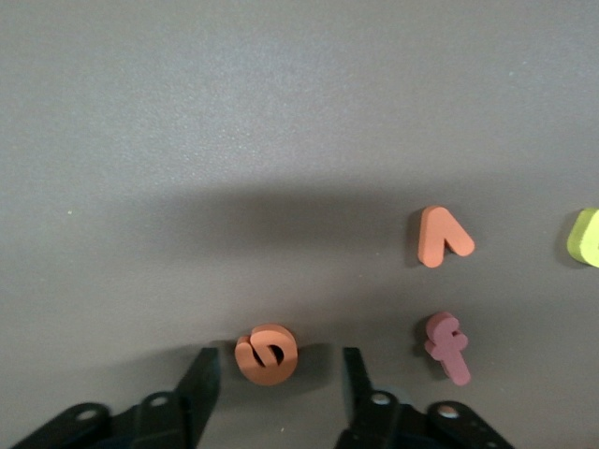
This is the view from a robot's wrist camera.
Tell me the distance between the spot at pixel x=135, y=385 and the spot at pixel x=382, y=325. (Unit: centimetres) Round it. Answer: 11
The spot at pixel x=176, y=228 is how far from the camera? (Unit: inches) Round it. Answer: 6
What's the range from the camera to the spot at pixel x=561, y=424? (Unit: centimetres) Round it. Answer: 18
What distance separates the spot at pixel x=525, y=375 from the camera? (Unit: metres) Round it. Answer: 0.17
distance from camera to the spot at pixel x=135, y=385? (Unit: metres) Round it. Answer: 0.16
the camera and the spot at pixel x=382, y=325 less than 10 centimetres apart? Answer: no
